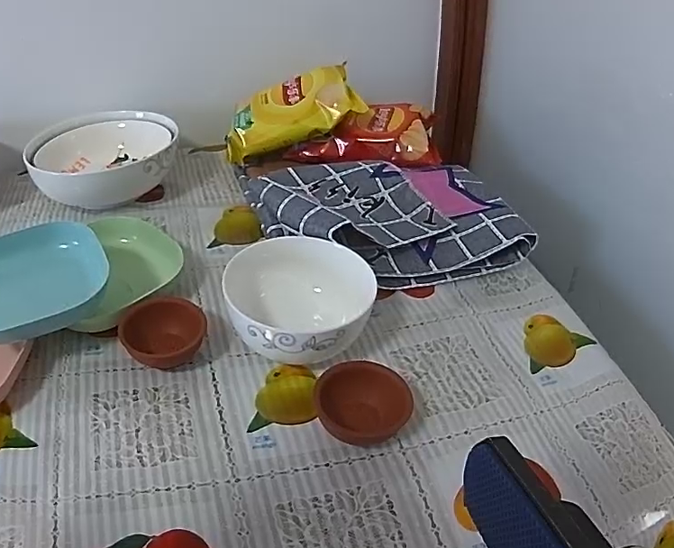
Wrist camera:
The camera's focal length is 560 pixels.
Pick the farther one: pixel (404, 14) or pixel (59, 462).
Pixel (404, 14).

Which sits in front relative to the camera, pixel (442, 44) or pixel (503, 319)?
Pixel (503, 319).

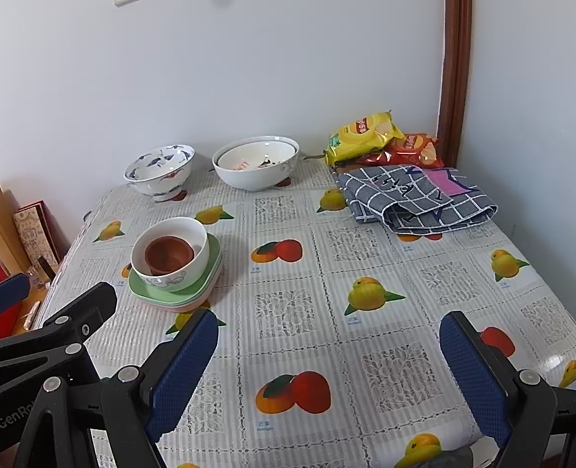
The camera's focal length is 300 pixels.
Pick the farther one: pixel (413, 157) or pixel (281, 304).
Pixel (413, 157).

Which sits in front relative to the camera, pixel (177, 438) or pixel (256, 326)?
Pixel (177, 438).

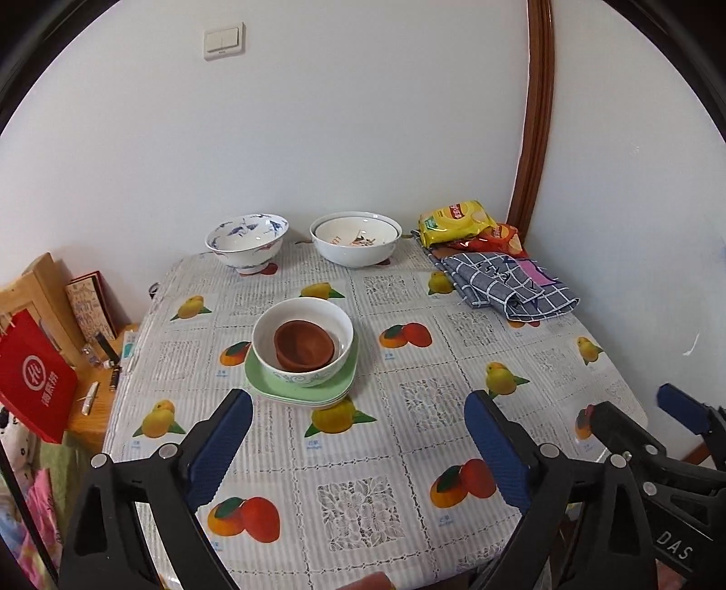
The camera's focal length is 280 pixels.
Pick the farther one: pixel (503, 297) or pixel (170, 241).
Pixel (170, 241).

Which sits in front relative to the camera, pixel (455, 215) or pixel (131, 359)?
Pixel (131, 359).

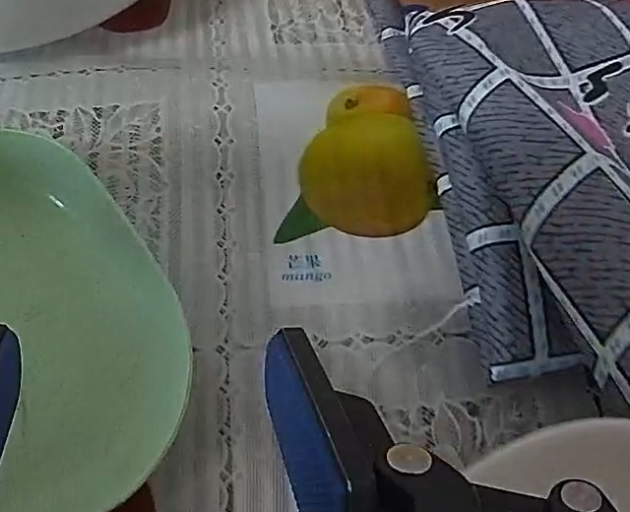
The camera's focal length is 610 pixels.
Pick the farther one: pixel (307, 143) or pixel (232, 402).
Pixel (307, 143).

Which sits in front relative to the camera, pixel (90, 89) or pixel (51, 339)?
Pixel (51, 339).

